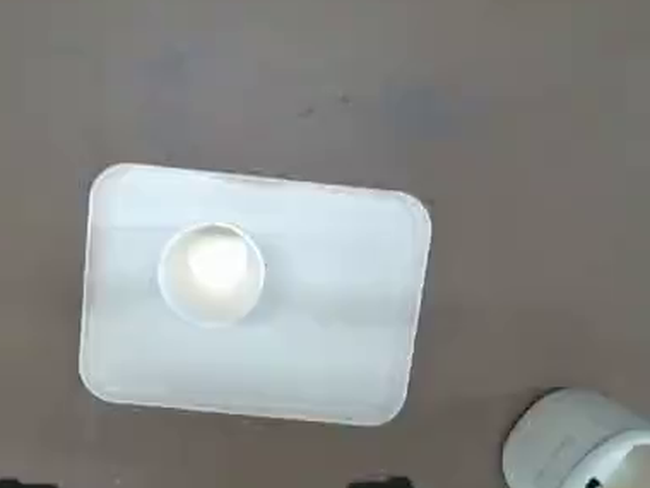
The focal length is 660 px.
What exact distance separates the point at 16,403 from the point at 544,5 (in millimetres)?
593

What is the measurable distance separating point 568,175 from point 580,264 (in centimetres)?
8.3

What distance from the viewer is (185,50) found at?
571 mm

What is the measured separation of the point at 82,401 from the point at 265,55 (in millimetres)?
356

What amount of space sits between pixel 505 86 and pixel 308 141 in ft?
0.585

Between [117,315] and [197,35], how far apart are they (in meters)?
0.257

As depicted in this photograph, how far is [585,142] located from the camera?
624 mm

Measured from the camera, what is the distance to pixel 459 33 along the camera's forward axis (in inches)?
23.56

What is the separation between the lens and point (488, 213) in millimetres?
620

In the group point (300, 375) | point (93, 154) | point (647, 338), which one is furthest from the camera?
point (647, 338)

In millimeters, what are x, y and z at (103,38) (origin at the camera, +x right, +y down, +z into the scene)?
(-191, -177, 561)

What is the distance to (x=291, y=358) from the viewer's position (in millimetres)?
608

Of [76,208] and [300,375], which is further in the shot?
[300,375]

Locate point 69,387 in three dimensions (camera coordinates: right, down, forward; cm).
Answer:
(-23.9, 13.4, 59.0)

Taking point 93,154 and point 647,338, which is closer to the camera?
point 93,154

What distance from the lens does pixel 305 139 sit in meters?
0.592

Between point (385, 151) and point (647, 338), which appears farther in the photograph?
point (647, 338)

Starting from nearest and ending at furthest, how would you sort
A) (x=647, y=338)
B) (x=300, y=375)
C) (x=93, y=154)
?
1. (x=93, y=154)
2. (x=300, y=375)
3. (x=647, y=338)

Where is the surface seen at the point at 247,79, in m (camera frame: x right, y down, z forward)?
(-0.069, -0.142, 0.580)

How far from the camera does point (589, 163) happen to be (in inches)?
24.65

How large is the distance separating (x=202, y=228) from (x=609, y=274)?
0.377 m

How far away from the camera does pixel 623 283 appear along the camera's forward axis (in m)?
0.644

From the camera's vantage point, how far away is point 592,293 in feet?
2.103
